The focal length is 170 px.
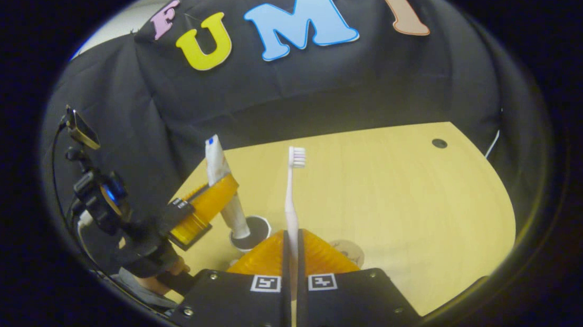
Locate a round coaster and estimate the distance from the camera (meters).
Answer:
(350, 251), 0.221 meters

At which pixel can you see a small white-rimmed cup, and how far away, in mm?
(257,225), 233 mm

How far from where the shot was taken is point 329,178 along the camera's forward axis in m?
0.381

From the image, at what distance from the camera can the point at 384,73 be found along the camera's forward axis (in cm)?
40.9

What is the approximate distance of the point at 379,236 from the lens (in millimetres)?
227

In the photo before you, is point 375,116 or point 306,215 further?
point 375,116

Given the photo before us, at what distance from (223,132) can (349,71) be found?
0.665m

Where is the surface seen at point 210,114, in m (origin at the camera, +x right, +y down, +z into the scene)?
(-0.415, -0.282, 0.759)

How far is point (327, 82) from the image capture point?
0.507m

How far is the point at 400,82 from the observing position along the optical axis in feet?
1.336

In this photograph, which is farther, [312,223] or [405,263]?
[312,223]

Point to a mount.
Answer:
[81, 130]

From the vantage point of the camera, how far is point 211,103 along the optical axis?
71.7cm

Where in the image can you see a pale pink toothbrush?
[290,204]

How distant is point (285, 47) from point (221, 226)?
2.192ft

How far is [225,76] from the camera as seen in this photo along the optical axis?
615 millimetres

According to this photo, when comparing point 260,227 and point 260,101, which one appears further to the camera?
point 260,101

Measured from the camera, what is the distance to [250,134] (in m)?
0.778

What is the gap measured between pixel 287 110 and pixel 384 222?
55.9 centimetres

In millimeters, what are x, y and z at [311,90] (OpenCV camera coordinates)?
(72, -295, 551)

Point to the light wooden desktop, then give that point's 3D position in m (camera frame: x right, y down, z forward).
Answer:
(402, 194), at (0.221, 0.070, 0.279)

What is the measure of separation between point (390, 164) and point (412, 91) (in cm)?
32.5
